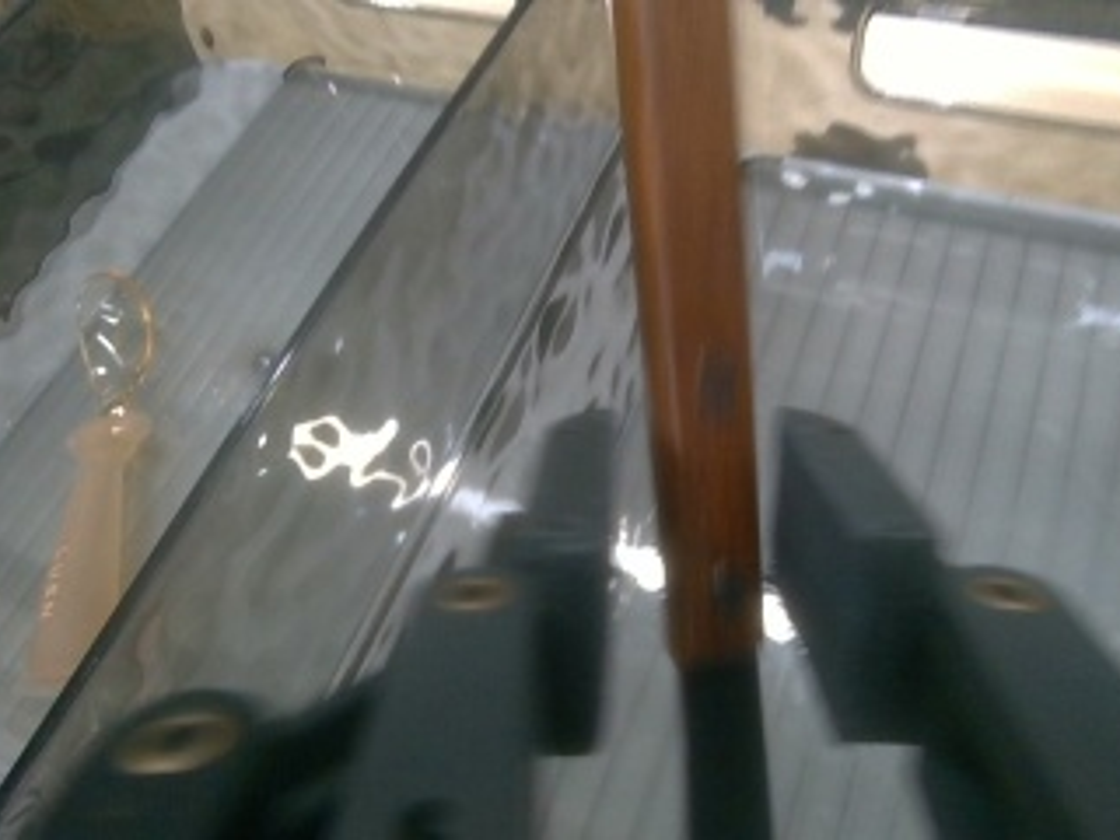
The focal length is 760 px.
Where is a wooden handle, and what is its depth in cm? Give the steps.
Position in the image: (82, 579)
Edge pixels: (59, 542), (121, 554)
Apparent size = sqrt((121 - 59)^2 + (554 - 542)^2) = 63 px
True size ≈ 1.8 cm
Depth = focal length * true size / apparent size = 760 * 1.8 / 63 = 21.7 cm
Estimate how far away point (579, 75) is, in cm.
21.7
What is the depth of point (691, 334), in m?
0.086
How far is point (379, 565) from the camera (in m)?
0.196
